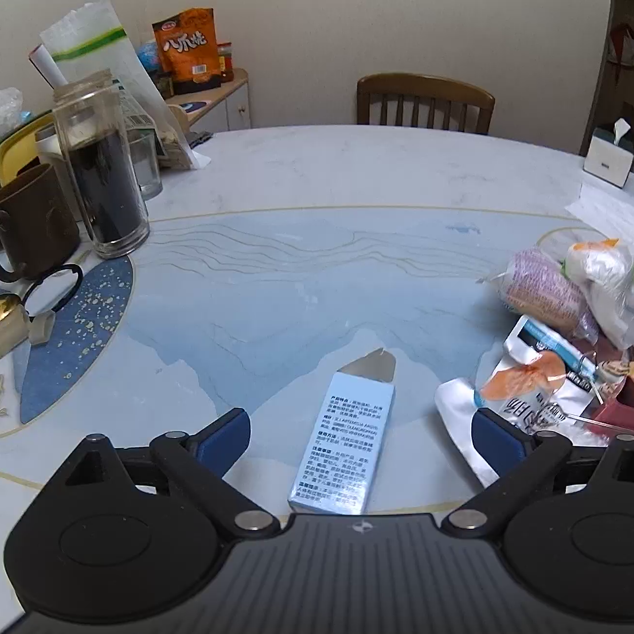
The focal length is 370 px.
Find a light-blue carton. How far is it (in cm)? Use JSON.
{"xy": [345, 439], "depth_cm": 15.7}
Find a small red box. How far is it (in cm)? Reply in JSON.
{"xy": [624, 415], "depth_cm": 15.1}
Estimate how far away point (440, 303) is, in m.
0.268
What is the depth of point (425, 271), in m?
0.293
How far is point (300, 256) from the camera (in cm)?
30.0
